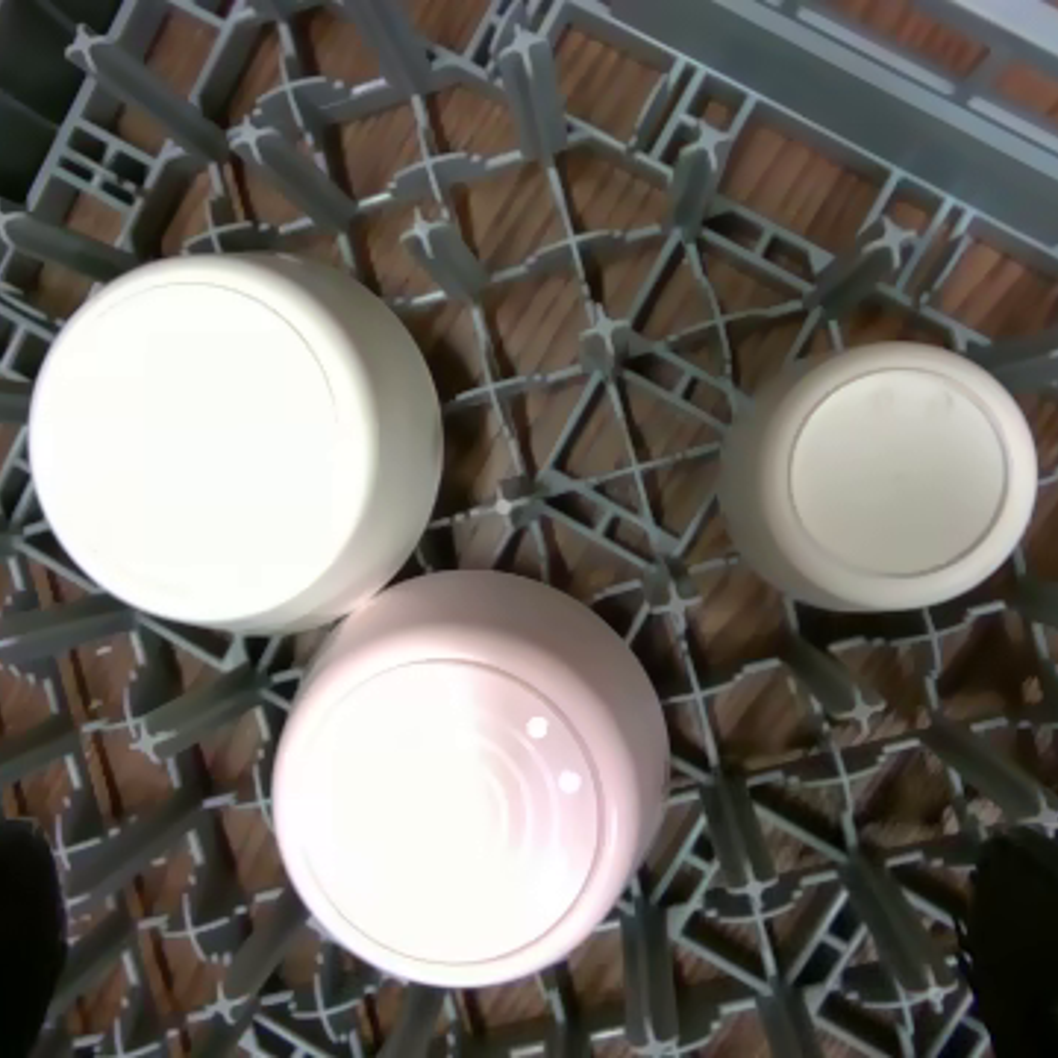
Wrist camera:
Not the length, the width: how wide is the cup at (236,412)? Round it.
Approx. 11cm
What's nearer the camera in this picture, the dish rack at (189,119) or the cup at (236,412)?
The cup
